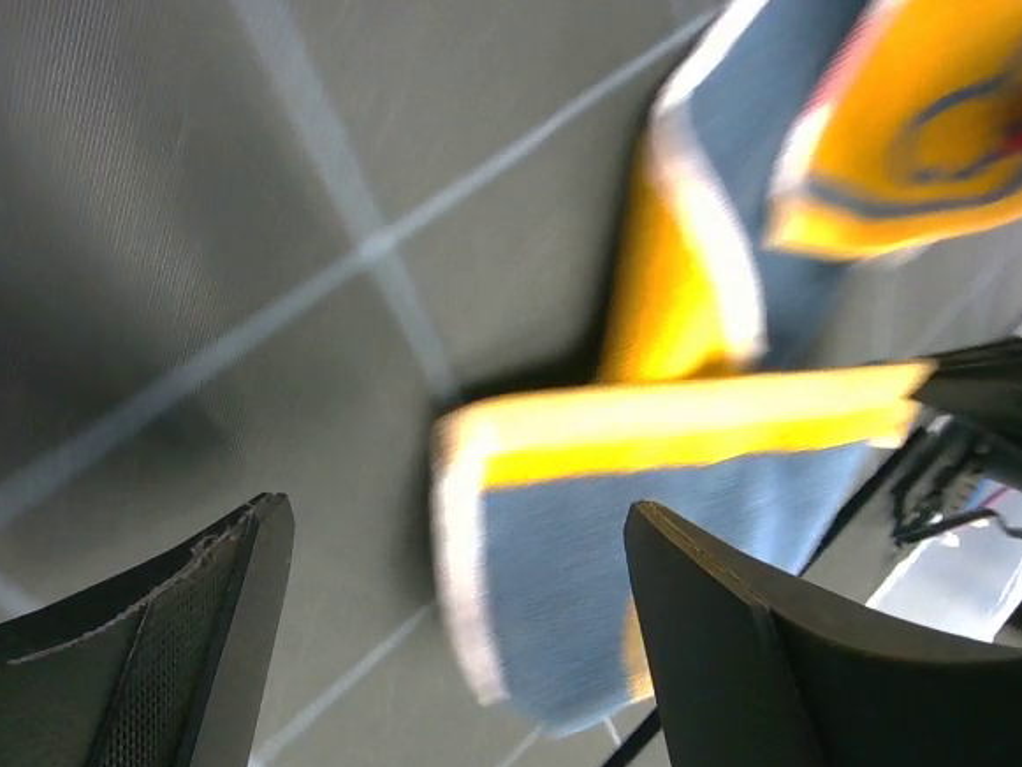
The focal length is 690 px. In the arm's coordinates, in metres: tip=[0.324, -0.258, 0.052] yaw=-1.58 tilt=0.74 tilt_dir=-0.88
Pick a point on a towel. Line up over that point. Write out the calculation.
Towel: pixel (906, 150)
Spot straight below the gripper: (375, 448)
Gap right in the image ≈ 0.181 m
Gap up in the image ≈ 0.069 m
Image right, in the arm's axes = (cos(yaw), sin(yaw)) = (cos(-1.58), sin(-1.58)) = (-0.009, -1.000)
Image up, in the arm's axes = (-sin(yaw), cos(yaw)) = (1.000, -0.009)
Move = gap right × image right + gap up × image up = 0.181 × (-0.009, -1.000) + 0.069 × (1.000, -0.009) = (0.067, -0.182) m
Target = tip + move = (0.324, -0.258) + (0.067, -0.182) = (0.391, -0.440) m
Distance to move = √(0.067² + (-0.182)²) = 0.194 m
Lined up before the move (within 0.02 m)? 0.194 ≥ 0.02, so no
